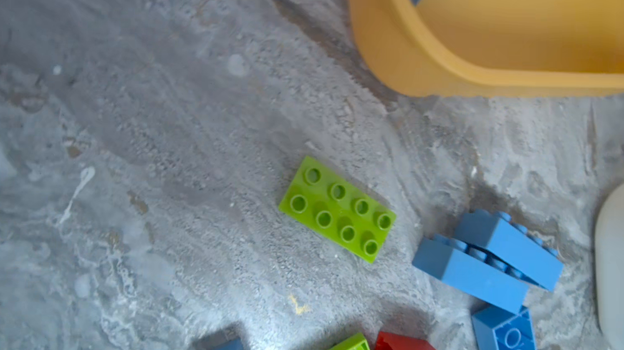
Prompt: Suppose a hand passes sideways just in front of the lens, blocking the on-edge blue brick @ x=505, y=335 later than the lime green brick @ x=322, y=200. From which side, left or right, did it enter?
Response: left

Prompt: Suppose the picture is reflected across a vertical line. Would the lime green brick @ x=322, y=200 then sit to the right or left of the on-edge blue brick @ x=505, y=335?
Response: right

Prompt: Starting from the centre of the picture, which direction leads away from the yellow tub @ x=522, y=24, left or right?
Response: left

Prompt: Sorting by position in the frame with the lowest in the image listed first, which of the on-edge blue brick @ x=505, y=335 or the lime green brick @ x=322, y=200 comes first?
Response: the on-edge blue brick

